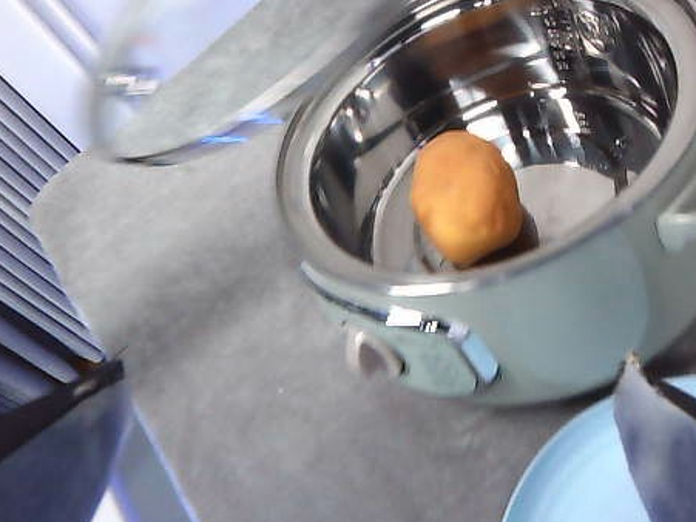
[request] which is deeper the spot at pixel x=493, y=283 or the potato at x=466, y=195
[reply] Farther: the potato at x=466, y=195
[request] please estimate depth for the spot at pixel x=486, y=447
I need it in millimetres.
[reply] Roughly 398 mm.
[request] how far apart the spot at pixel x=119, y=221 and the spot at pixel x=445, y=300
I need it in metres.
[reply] I get 0.480 m.
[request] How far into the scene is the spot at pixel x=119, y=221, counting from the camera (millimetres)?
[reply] Estimated at 703 mm.
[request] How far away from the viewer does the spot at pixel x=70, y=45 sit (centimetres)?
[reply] The depth is 133.7 cm.
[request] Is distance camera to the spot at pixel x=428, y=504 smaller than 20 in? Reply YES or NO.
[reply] YES
